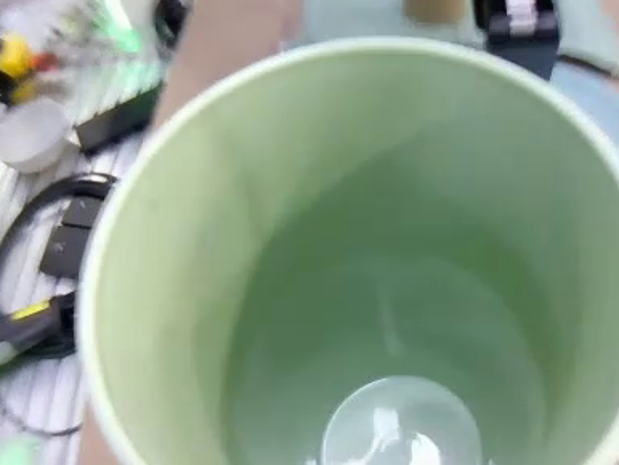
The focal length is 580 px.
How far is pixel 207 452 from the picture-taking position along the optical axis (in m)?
0.12

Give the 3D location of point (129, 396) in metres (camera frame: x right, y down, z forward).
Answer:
(-0.031, 0.028, 0.094)

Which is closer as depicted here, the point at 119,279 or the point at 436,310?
the point at 119,279

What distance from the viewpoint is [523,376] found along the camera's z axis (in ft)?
0.49

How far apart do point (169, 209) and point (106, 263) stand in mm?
21

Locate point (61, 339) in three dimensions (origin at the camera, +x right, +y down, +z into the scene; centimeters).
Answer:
(-25.8, 10.8, 56.0)

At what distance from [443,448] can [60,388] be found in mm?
497

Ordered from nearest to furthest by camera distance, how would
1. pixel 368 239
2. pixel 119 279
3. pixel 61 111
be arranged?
1. pixel 119 279
2. pixel 368 239
3. pixel 61 111

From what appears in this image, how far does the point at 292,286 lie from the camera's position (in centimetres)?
15.7

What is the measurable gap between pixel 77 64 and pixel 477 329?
2.844 feet

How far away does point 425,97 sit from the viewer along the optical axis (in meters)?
0.12

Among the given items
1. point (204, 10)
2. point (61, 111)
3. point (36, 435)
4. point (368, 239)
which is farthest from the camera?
point (61, 111)

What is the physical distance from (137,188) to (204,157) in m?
0.02

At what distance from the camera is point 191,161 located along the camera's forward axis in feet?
0.38

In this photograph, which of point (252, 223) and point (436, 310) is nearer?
point (252, 223)

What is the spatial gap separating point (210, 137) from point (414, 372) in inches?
4.34

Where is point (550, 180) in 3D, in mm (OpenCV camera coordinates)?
(48, -11, 110)

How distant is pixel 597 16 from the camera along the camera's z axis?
0.56m

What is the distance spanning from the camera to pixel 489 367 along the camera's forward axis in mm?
163

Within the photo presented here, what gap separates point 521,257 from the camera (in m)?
0.13

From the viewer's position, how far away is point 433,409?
18.1 cm

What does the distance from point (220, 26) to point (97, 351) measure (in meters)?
0.59

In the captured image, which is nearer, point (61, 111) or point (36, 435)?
point (36, 435)
